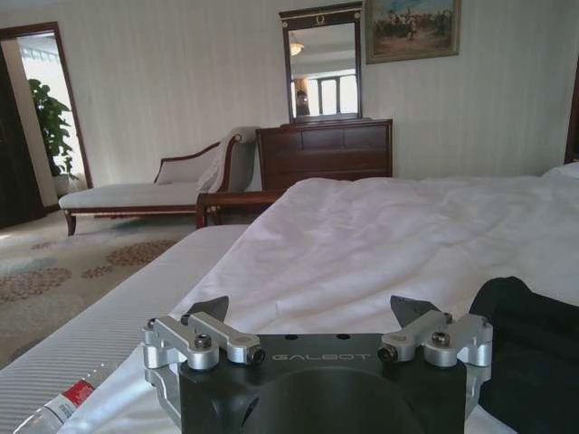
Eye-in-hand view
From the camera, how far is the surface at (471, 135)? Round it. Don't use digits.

Three hundred twenty-six centimetres

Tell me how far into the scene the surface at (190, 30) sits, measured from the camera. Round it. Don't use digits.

Three hundred forty-one centimetres

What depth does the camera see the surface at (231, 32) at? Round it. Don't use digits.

Three hundred thirty-six centimetres

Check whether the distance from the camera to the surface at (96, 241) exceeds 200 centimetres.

Yes

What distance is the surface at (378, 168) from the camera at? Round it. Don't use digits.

Three hundred two centimetres

